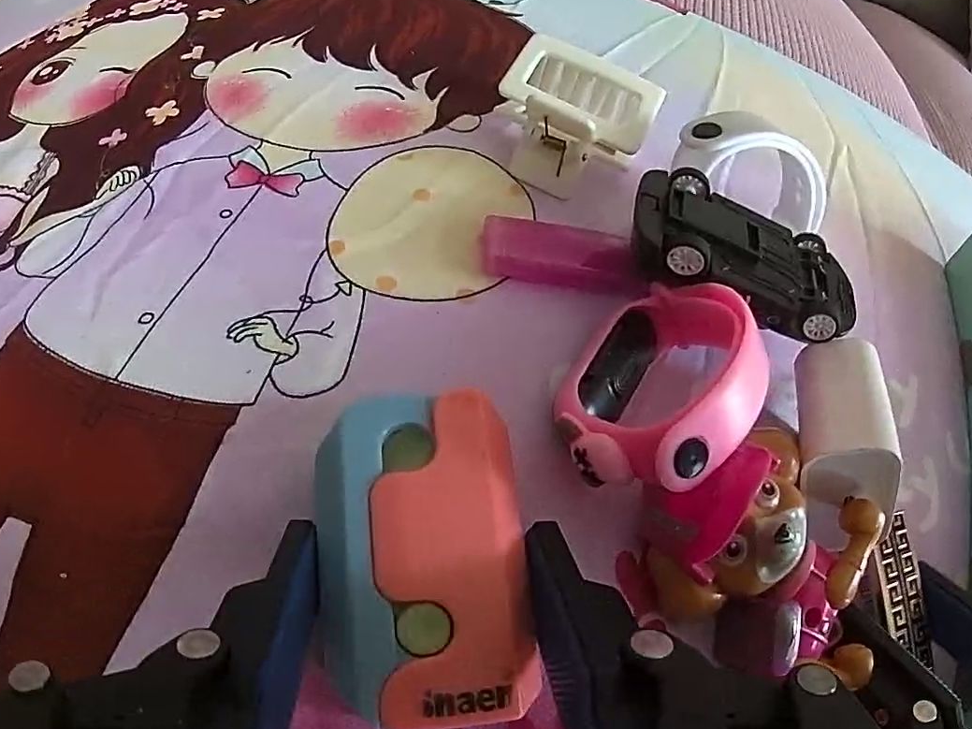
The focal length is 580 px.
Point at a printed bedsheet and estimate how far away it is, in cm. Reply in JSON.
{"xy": [93, 326], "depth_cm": 14.4}
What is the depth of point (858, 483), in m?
0.10
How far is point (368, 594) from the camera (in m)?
0.10
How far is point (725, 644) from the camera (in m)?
0.11
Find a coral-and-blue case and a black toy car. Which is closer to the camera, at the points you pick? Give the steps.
Coral-and-blue case: pixel (435, 560), depth ≈ 10.6 cm
Black toy car: pixel (747, 251), depth ≈ 13.1 cm
Compare the depths: 10.6 < 13.1
Closer: coral-and-blue case
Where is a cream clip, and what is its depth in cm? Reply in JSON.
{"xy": [585, 107], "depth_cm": 17.2}
